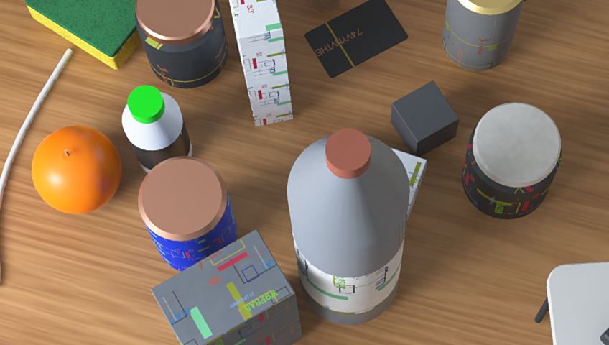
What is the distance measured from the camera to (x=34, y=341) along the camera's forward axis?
110.0 cm

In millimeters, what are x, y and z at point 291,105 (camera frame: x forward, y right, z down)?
(1134, -12, -61)

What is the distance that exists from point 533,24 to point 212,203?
377 mm

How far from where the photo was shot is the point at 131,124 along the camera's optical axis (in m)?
1.07

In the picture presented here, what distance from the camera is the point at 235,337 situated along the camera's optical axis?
0.96m

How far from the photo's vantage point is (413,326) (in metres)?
1.09

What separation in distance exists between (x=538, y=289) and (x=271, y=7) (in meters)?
0.35

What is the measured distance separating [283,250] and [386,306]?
0.11 m

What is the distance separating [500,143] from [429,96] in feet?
0.33

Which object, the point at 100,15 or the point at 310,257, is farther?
the point at 100,15

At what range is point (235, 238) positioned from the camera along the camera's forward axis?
3.642ft

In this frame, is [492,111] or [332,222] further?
[492,111]

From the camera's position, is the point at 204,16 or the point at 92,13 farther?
the point at 92,13

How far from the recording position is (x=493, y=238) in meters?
1.12

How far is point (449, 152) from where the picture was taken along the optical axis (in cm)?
114.8

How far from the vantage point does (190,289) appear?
3.118 ft

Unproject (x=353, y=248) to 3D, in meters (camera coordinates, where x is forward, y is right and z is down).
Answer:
(0.878, 0.035, 0.053)
